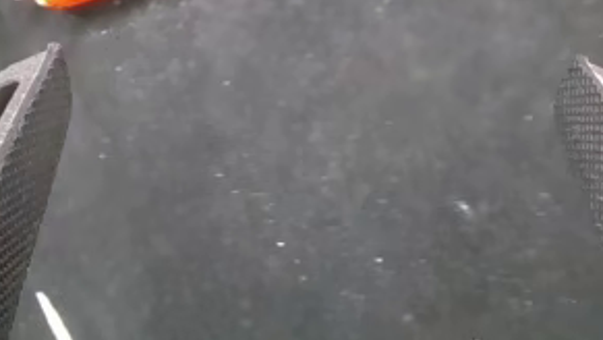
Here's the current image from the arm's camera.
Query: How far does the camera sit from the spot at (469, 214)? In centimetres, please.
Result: ~21.7 cm
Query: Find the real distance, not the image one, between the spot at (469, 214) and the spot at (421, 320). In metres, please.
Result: ~0.036 m
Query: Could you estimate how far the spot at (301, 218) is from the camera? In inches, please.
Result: ~8.8 in
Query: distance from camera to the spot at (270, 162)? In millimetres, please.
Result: ~227 mm
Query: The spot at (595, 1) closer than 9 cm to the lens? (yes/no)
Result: No
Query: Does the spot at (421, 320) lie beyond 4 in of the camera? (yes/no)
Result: Yes
